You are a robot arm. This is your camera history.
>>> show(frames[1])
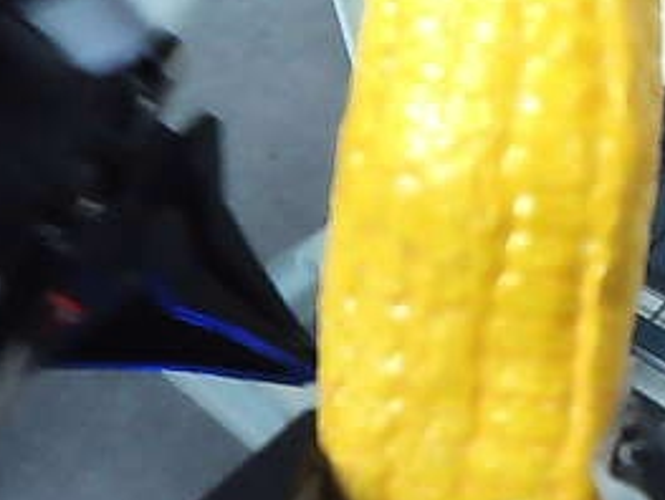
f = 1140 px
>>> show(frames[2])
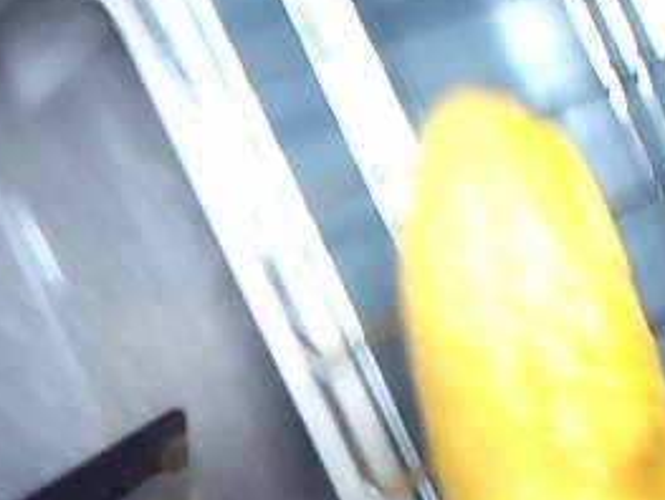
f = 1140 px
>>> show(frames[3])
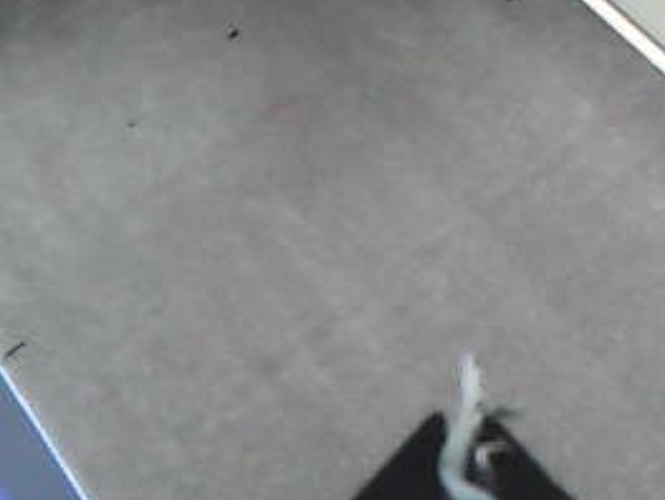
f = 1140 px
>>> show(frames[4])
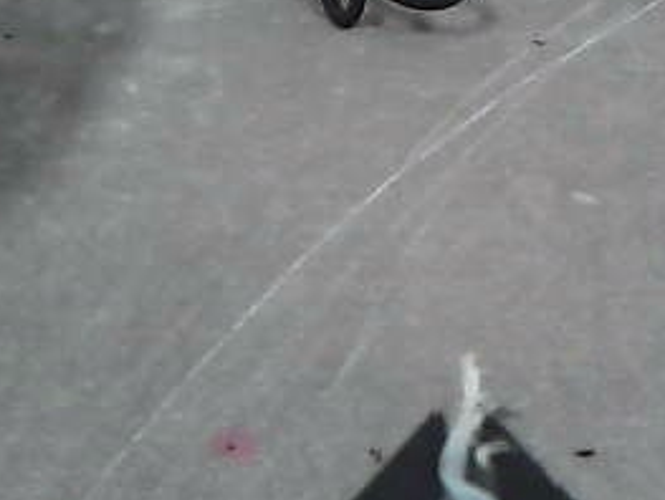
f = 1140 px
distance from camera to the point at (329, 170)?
About 15.6 in.
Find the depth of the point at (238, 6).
About 20.1 in.
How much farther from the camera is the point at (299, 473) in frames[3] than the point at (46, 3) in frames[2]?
6.6 in.
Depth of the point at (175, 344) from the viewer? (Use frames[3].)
About 17.5 in.
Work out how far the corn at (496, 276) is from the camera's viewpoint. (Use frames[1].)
About 4.2 in.
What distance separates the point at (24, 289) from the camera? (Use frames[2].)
About 9.2 in.
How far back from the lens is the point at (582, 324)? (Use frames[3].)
About 16.3 in.
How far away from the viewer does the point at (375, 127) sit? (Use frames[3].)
About 18.3 in.
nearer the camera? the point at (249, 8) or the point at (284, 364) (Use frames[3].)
The point at (284, 364).
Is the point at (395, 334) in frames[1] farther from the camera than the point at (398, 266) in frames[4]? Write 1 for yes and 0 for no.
0
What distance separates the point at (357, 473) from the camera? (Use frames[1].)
About 4.5 in.
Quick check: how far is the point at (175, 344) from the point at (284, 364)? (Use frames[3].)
About 1.7 in.
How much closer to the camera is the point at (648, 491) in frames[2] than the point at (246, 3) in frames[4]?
16.0 in.
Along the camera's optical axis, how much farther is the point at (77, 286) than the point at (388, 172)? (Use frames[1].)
About 8.2 in.
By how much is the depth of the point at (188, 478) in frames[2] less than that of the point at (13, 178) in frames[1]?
7.1 in.
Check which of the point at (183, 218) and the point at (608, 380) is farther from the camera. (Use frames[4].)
The point at (183, 218).
